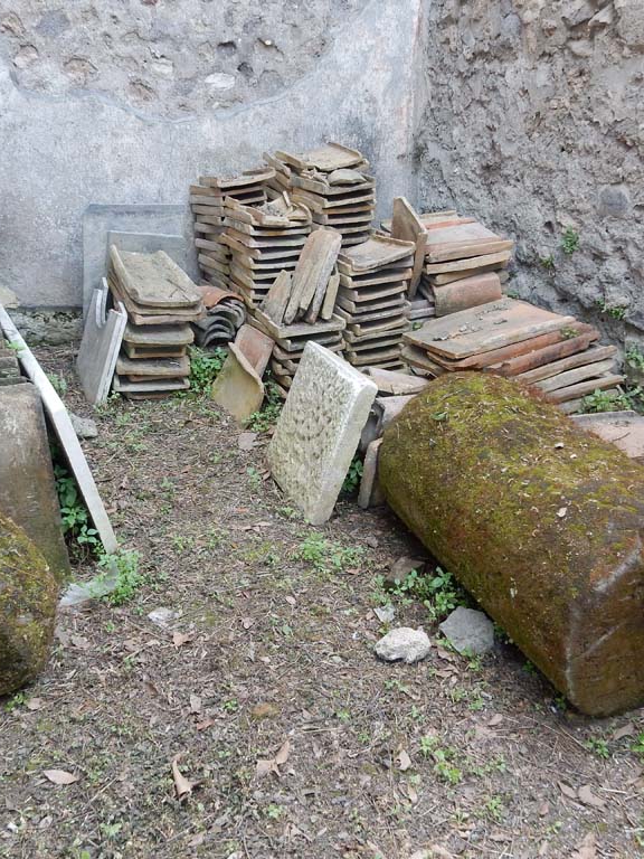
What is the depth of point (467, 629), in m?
3.19
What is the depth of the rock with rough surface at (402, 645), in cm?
312.1
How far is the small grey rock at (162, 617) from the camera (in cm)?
323.6
